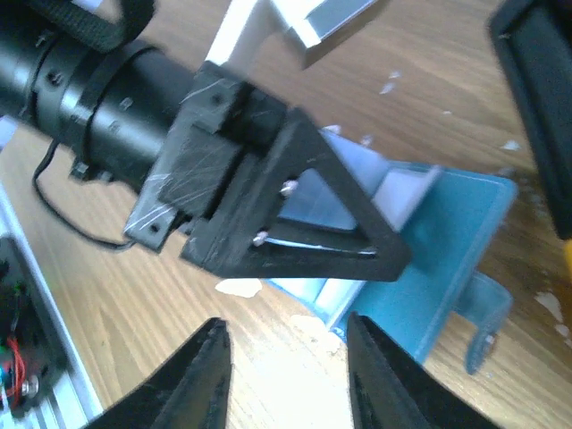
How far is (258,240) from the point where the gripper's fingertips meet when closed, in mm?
40

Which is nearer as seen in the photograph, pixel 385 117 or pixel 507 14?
pixel 507 14

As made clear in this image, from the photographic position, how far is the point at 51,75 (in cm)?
12.4

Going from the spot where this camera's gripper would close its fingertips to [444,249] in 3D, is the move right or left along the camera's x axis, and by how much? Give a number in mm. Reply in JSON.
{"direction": "right", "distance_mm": 66}

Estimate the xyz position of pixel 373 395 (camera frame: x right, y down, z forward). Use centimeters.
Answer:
(1.6, 3.4, 6.5)

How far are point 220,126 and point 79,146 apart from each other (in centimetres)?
6.5

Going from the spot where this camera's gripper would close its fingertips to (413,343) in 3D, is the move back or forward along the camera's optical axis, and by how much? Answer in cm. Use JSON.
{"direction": "forward", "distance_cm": 4.0}

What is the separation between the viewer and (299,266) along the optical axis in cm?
13.6

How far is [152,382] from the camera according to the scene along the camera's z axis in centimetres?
6.1

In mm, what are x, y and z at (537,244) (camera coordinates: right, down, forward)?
(124, 14, 172)

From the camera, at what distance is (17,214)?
41.6 centimetres

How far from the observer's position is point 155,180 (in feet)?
0.357

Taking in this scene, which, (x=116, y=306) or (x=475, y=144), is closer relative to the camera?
(x=475, y=144)

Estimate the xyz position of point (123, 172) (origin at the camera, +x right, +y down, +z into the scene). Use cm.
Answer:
(-6.5, -1.7, 13.8)

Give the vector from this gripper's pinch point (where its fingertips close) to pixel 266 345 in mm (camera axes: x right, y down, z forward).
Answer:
(-14, 50, 128)

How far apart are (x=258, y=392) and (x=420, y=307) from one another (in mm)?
127

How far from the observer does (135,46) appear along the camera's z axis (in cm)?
13.1

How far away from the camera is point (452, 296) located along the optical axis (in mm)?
134

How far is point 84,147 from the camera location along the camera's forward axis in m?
0.134

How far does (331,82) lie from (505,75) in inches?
4.53

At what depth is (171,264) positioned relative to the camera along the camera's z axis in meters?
0.279

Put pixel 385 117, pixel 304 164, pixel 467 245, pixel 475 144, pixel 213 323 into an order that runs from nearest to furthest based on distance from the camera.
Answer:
pixel 213 323, pixel 304 164, pixel 467 245, pixel 475 144, pixel 385 117

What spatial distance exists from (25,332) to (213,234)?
32.4cm

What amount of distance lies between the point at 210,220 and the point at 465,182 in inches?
4.43

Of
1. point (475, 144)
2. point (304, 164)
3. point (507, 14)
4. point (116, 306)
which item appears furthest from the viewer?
point (116, 306)

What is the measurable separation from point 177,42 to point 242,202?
31.0 cm

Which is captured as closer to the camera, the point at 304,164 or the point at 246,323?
the point at 304,164
